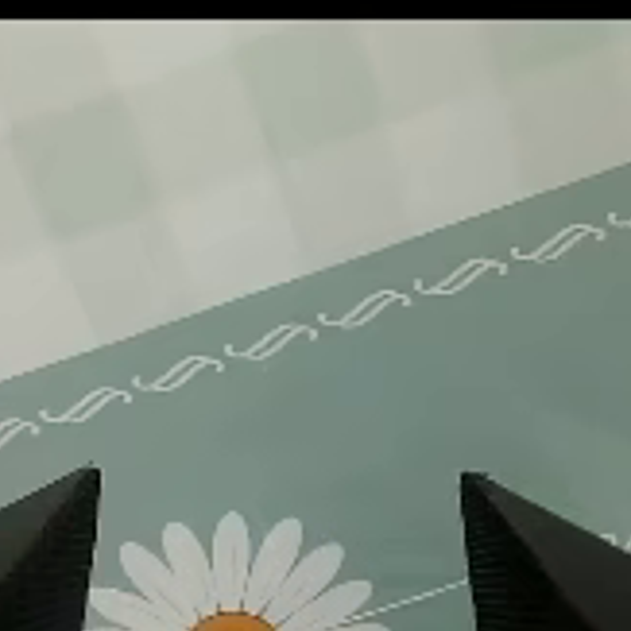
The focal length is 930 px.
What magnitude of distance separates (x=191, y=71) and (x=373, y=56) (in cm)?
5.9

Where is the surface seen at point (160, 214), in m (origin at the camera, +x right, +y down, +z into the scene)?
(-0.052, -0.034, 0.313)

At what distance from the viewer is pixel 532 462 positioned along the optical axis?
0.34m

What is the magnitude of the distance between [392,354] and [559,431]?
68mm

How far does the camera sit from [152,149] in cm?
30.8

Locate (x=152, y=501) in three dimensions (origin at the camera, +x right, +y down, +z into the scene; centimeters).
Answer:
(-5.9, 6.8, 33.5)

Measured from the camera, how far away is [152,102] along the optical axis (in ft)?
1.00

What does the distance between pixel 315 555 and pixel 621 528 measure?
0.12m

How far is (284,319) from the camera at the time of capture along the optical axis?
32.3 centimetres

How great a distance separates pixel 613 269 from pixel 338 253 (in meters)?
0.10

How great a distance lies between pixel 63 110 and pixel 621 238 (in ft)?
0.63

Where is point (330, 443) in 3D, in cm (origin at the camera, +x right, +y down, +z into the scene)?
(0.6, 4.6, 33.4)

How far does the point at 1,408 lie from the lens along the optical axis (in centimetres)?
32.4

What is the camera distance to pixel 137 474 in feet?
1.09

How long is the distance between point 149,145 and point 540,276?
0.461 ft

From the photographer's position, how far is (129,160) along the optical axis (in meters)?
0.31

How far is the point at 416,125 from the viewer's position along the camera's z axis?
1.022ft

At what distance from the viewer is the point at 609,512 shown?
0.35 metres
